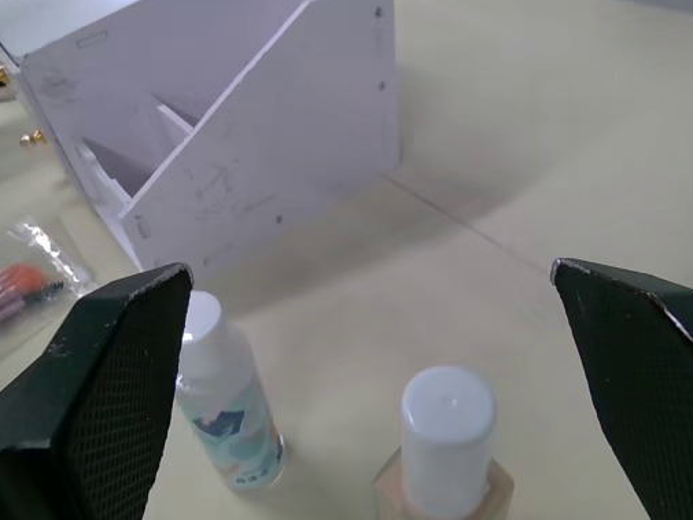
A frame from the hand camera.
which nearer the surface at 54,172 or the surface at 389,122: the surface at 389,122
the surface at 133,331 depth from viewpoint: 7.2cm
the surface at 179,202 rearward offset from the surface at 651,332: 21.1cm
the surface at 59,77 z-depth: 31.3cm
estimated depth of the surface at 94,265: 34.6cm
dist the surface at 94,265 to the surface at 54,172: 14.2cm
